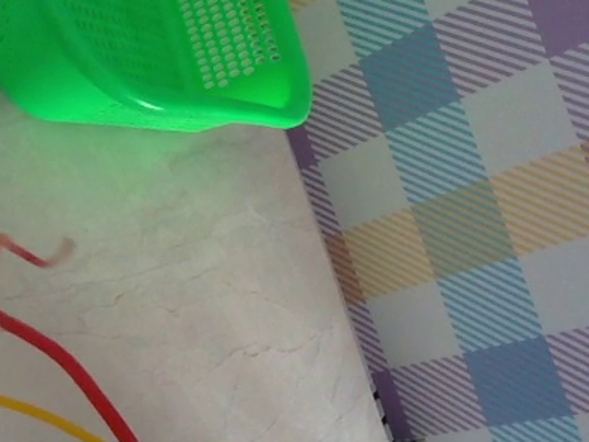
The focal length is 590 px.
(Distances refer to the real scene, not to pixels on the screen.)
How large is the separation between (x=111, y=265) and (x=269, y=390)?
0.177 metres

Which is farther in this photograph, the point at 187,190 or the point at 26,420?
the point at 187,190

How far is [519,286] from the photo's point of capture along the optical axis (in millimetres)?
641

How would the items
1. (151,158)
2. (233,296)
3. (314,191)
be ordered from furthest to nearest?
(314,191) > (233,296) > (151,158)

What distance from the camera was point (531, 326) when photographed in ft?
2.097

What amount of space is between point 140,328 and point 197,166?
16.5 cm

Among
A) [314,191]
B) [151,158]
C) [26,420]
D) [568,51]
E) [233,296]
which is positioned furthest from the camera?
[314,191]

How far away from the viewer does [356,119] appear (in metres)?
0.705

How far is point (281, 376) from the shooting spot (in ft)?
1.622

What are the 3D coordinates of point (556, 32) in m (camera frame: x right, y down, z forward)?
(0.250, -0.179, 0.609)

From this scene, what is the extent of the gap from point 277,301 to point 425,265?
0.226m

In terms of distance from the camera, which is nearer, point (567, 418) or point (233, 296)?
point (233, 296)

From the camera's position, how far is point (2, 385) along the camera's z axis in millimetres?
281

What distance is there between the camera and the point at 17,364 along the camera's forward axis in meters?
0.292

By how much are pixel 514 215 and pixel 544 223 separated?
2.9 centimetres

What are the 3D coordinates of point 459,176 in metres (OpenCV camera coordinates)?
(0.175, -0.046, 0.659)

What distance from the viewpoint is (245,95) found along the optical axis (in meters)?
0.489

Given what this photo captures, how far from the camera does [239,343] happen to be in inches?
18.12

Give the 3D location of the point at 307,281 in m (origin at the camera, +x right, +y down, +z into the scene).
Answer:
(0.012, 0.061, 0.584)

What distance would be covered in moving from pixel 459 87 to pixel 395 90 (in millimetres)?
67

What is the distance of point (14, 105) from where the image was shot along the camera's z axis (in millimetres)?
349

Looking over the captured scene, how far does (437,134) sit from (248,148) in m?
0.219

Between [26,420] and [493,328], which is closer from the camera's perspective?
[26,420]
